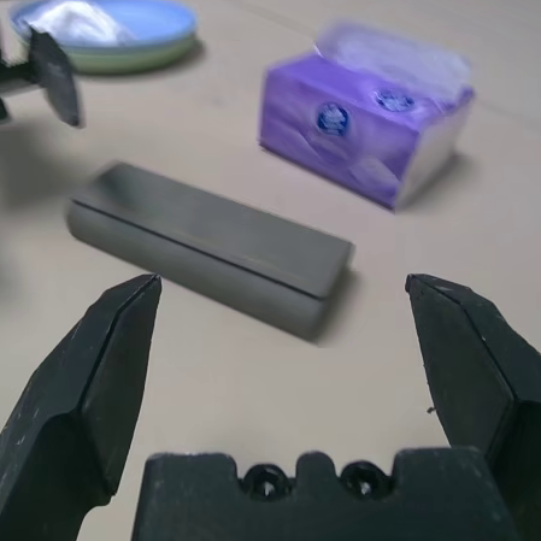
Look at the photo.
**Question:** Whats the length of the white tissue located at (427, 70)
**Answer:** 0.110 m

